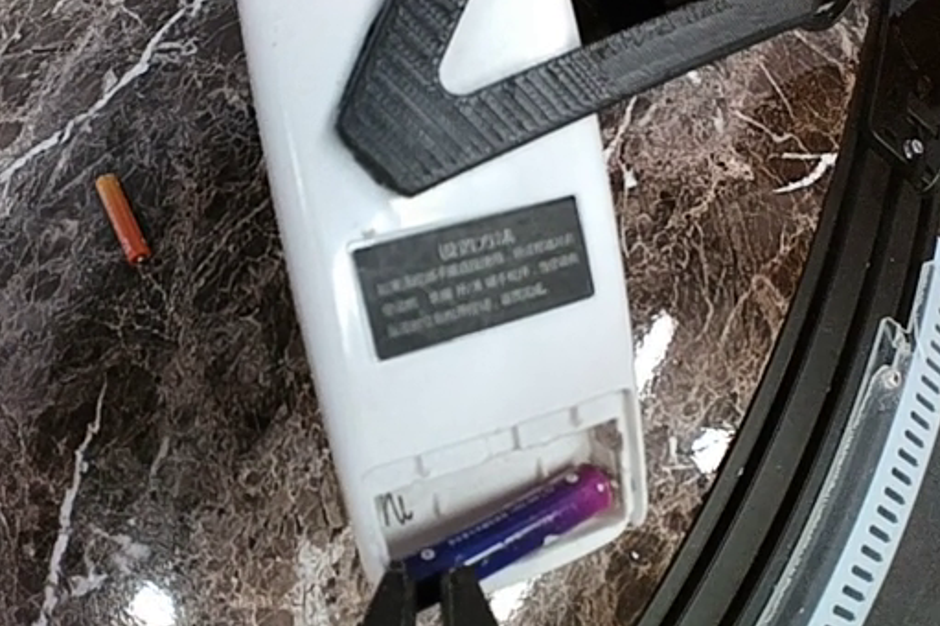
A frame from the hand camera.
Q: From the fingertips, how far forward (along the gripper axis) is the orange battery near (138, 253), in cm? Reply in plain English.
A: The axial distance from the jaws to the orange battery near (138, 253) is 16.3 centimetres.
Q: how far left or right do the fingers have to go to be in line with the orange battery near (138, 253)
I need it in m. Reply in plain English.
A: Laterally, the orange battery near (138, 253) lies away from the gripper tips by 0.119 metres left.
